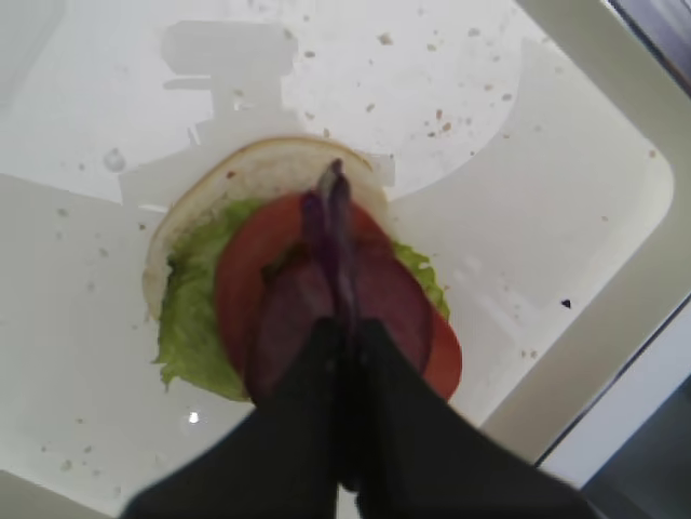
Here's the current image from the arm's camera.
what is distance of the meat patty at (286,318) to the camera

Its depth is about 0.15m.

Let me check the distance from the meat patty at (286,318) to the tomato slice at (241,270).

Approximately 0.02m.

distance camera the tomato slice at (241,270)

Depth: 0.15m.

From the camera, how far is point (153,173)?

Its depth is about 0.17m.

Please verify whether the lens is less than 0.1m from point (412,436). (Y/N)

Y

